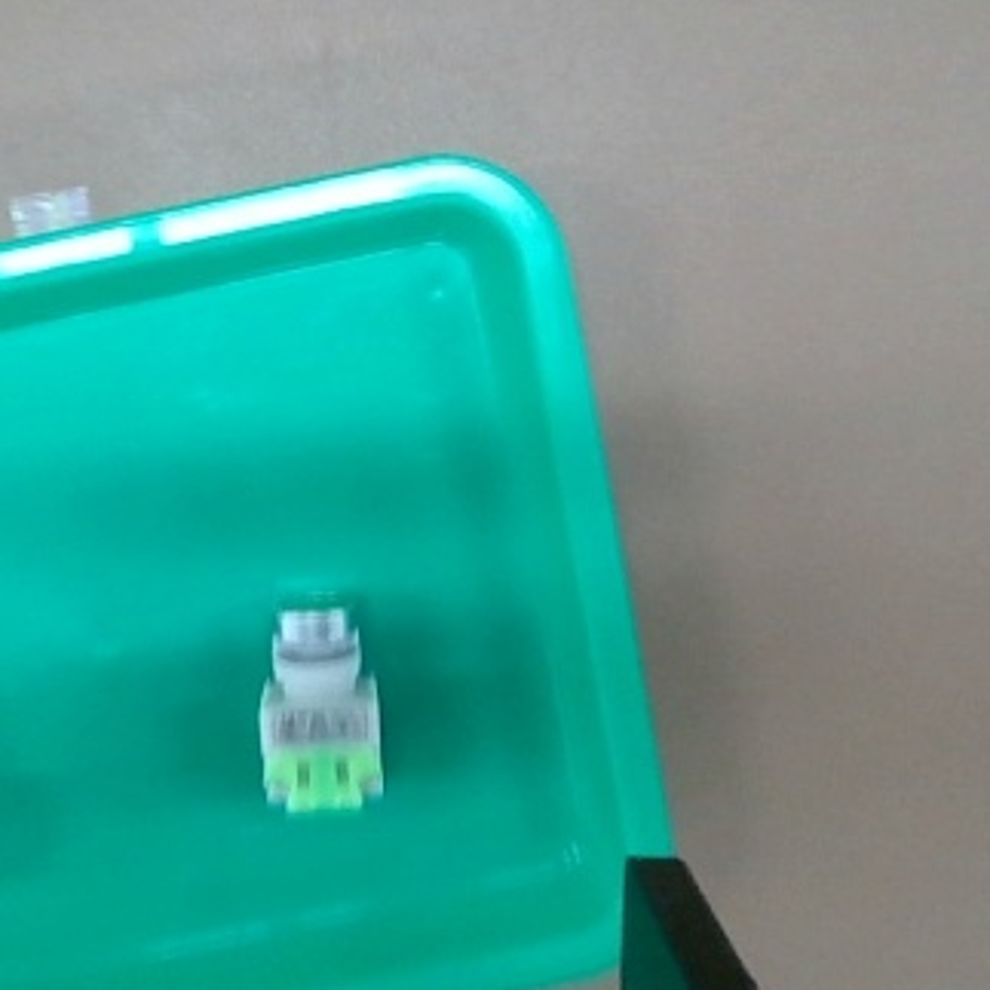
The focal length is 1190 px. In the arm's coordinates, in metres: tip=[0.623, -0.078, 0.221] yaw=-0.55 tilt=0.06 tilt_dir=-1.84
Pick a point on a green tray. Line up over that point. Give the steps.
Green tray: at (13, 488)
Spot straight below the gripper: (310, 523)
Gap right in the picture ~ -0.095 m
Gap up in the picture ~ 0.014 m
Picture right, in the arm's axes = (cos(yaw), sin(yaw)) = (cos(-0.55), sin(-0.55)) = (0.853, -0.523)
Picture up, in the arm's axes = (-sin(yaw), cos(yaw)) = (0.523, 0.853)
Move = gap right * picture right + gap up * picture up = -0.095 * (0.853, -0.523) + 0.014 * (0.523, 0.853) = (-0.074, 0.062) m
New position = tip + move = (0.623, -0.078) + (-0.074, 0.062) = (0.549, -0.016) m
Distance to move = sqrt((-0.074)**2 + 0.062**2) = 0.097 m
Lined up to begin with (within 0.02 m)? 0.097 >= 0.02, so no
